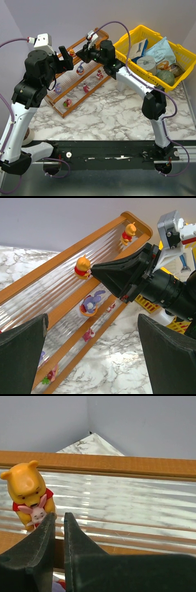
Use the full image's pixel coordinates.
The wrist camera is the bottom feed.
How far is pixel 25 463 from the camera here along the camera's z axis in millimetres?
132

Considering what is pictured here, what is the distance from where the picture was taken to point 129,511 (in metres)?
0.173

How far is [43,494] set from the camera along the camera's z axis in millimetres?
138

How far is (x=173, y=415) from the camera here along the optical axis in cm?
44.1

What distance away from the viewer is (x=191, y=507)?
0.175 metres

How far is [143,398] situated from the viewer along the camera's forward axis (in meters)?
0.479

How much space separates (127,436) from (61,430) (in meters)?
0.199

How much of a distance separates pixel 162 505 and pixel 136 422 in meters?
0.399

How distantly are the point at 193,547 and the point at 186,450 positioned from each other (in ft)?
1.120

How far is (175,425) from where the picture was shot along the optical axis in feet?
1.476

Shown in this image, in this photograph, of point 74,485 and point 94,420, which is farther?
point 94,420

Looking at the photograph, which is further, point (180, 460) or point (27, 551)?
point (180, 460)

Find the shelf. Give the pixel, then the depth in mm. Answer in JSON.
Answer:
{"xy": [150, 466], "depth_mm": 184}

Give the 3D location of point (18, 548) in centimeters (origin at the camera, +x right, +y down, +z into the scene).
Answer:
(-3.2, 2.2, 8.4)

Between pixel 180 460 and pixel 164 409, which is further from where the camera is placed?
pixel 164 409

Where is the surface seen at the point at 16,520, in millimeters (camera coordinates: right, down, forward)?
(-63, 21, 161)

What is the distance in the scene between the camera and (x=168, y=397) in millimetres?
430

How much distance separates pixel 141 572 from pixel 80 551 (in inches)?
2.07
